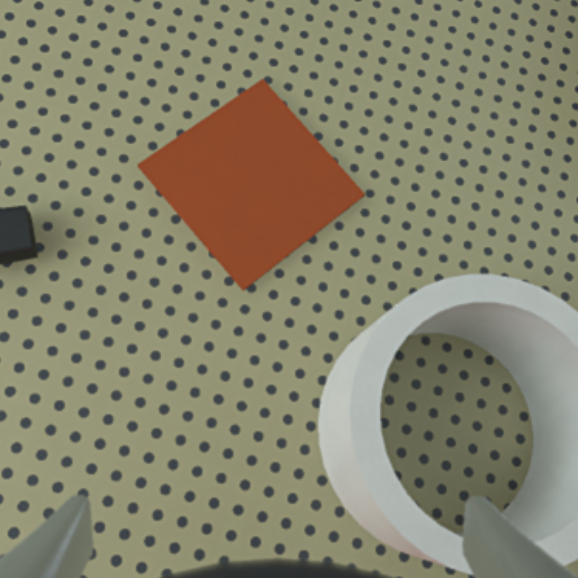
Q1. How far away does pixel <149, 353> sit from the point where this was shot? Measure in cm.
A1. 24.5 cm

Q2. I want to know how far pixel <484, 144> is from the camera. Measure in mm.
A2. 293 mm

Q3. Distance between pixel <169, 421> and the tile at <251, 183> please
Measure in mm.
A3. 99 mm

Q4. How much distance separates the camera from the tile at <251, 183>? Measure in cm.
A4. 26.8 cm

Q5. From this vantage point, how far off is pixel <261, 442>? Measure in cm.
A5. 24.3 cm

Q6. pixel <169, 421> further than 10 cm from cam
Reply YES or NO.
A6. YES

